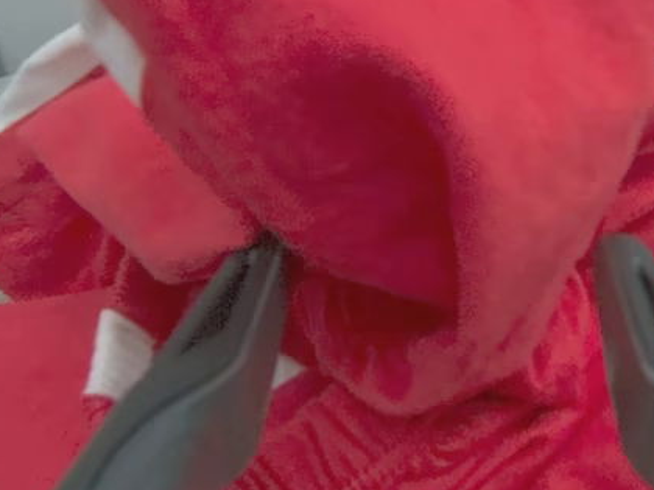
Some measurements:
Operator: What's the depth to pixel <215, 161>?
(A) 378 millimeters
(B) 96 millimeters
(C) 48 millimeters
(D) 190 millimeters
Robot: B
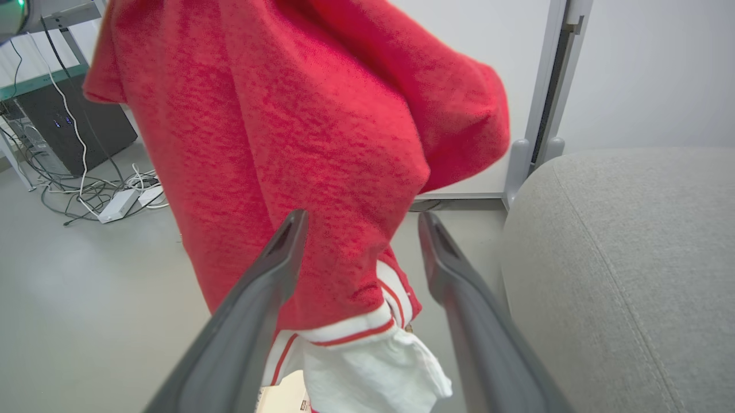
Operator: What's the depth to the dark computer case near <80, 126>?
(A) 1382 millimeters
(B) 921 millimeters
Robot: A
